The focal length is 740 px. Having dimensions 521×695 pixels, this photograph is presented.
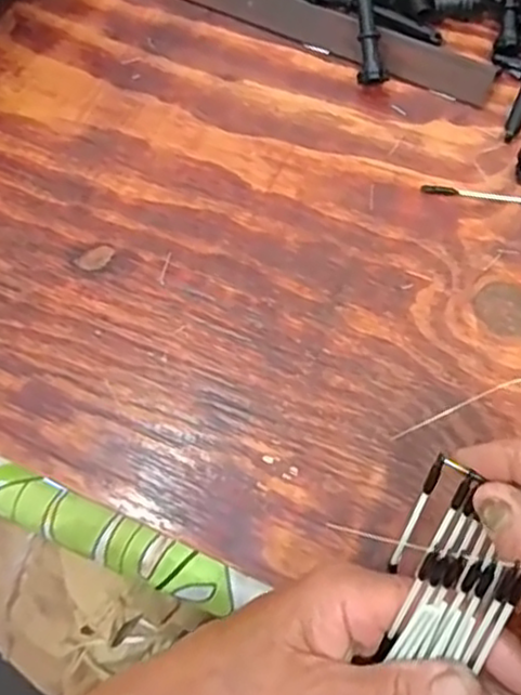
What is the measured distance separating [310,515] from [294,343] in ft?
0.301

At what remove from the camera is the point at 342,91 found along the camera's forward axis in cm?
47.6

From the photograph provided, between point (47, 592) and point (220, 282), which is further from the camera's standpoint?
point (47, 592)

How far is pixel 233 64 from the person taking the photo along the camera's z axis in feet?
1.629

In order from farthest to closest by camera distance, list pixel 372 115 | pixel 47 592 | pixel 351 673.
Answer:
1. pixel 47 592
2. pixel 372 115
3. pixel 351 673

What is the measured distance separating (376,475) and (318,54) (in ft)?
0.935

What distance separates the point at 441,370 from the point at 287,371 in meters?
0.084

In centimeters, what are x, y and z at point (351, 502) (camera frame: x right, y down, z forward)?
(4.8, 7.7, 38.7)

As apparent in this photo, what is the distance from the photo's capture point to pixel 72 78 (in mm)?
513

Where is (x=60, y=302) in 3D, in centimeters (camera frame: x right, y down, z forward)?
(-11.5, -2.9, 45.2)

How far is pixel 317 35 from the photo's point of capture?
491 millimetres

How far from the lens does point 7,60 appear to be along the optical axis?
1.731ft

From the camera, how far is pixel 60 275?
458 mm

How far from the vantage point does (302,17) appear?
0.494 metres

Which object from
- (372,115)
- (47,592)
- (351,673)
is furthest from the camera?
(47,592)

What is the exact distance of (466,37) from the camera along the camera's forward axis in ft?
1.566

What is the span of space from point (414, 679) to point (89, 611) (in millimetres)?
387

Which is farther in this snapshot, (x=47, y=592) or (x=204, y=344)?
(x=47, y=592)

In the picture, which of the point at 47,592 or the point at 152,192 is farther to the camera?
the point at 47,592

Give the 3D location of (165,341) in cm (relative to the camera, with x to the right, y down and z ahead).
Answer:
(-5.2, -0.6, 43.3)

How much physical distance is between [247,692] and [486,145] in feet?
1.076

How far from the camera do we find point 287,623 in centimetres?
30.4

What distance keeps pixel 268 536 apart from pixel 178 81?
0.304 m
